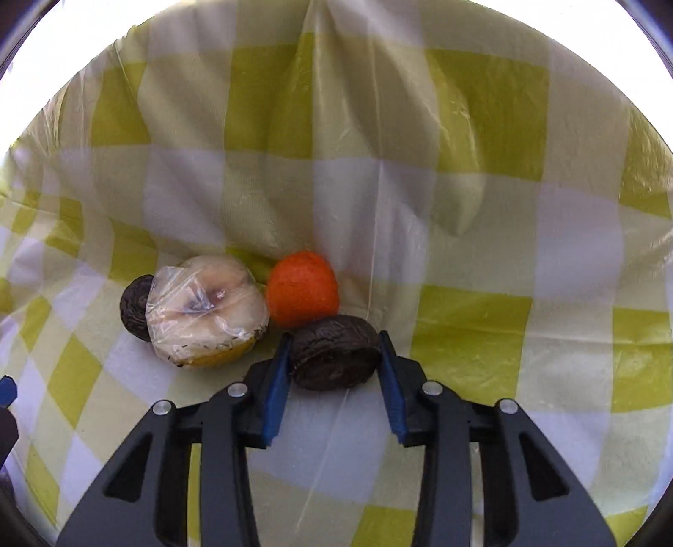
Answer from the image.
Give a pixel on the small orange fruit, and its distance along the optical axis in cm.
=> (303, 288), 10.7 centimetres
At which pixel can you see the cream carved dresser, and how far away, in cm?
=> I'd need a view that shows the cream carved dresser, and this one doesn't.
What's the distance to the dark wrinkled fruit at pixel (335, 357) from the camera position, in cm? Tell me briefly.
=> Roughly 9.4 centimetres.
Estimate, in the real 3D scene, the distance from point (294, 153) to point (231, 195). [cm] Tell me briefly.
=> Close to 4.2 centimetres.
